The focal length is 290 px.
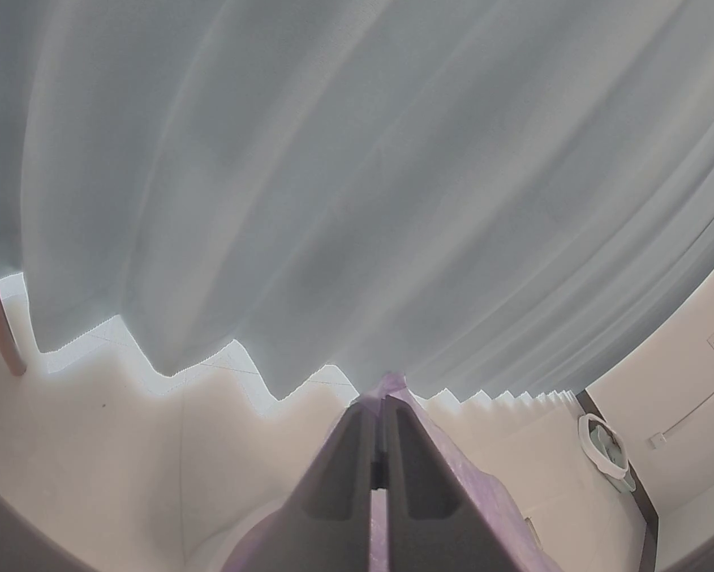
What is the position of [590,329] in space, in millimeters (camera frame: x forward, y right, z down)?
(826, 784, 169)

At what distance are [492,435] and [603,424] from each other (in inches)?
44.27

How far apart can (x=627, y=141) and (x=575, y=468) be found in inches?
58.14

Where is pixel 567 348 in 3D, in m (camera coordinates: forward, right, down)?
(0.891, 0.738, 0.239)

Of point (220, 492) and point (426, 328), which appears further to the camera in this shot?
point (426, 328)

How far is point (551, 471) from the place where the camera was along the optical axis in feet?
3.214

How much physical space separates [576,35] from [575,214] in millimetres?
271

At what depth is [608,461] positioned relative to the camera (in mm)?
1103

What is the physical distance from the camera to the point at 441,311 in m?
0.585

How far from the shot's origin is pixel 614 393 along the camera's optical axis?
1.457 meters

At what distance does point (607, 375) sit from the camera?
1.512 meters

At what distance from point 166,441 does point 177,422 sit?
3.7 centimetres

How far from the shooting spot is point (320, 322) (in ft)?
1.737

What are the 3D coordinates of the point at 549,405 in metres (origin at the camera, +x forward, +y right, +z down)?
(1.358, 1.019, 0.668)

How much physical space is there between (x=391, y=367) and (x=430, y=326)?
15.7 centimetres

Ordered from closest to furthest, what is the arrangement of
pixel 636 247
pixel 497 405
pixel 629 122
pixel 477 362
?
pixel 629 122, pixel 636 247, pixel 477 362, pixel 497 405

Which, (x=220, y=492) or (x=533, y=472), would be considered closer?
(x=220, y=492)

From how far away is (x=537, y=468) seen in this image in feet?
3.134

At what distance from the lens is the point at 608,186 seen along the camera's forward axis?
1.181 ft

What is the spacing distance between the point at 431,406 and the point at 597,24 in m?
1.021

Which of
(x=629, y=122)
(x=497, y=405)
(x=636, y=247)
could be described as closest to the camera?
(x=629, y=122)

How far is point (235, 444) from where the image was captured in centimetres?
44.4

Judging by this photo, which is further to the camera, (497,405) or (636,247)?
(497,405)
